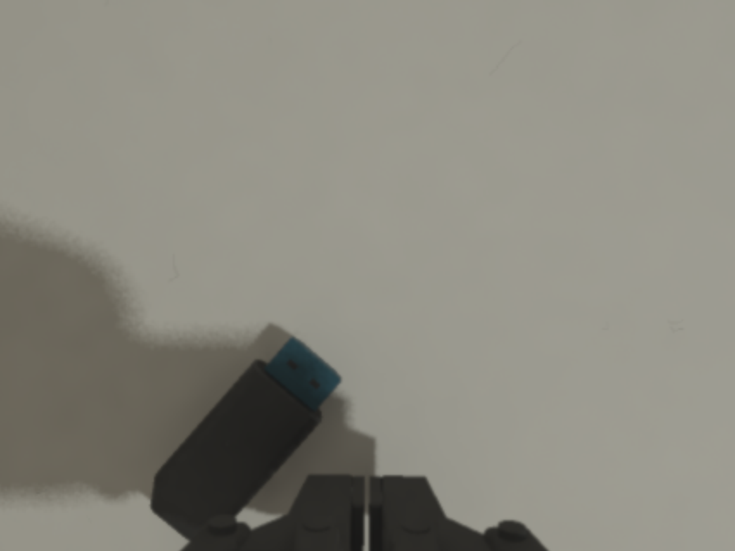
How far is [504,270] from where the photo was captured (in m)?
0.14

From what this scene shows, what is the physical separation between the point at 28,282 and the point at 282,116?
0.07m

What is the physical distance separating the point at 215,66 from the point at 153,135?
0.02 m

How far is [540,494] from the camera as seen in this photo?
147 millimetres

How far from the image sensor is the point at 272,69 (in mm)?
138

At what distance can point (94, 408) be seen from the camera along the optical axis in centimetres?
14.2

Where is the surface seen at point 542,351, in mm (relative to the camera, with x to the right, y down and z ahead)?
(38, 17, 144)

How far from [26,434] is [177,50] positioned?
0.09m

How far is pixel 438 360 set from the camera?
144mm

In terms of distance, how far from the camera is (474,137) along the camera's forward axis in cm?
14.0

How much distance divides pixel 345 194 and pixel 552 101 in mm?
48

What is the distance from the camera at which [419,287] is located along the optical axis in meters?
0.14

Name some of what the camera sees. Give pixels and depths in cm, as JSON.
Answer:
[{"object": "plug", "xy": [244, 439], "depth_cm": 13.4}]

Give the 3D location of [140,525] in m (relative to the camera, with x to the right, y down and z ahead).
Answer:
(-0.051, 0.056, 0.144)

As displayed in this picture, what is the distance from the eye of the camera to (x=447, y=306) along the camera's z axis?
0.468 feet
